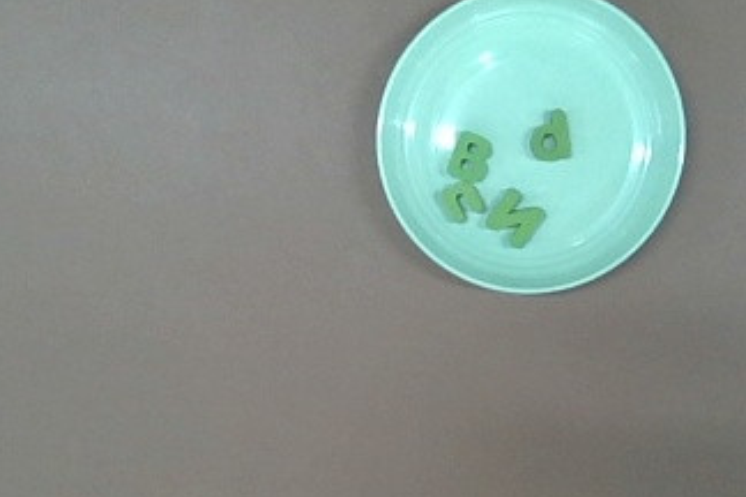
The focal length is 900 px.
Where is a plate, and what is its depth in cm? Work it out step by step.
Position in the image: (530, 139)
Edges: (378, 139), (684, 139)
Size in the image = 684 − 378 = 306 px
True size ≈ 19.8 cm
Depth = focal length × true size / size in the image = 900 × 19.8 / 306 = 58.2 cm
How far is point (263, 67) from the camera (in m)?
0.606
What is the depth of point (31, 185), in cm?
62.4
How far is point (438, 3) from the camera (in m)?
0.595
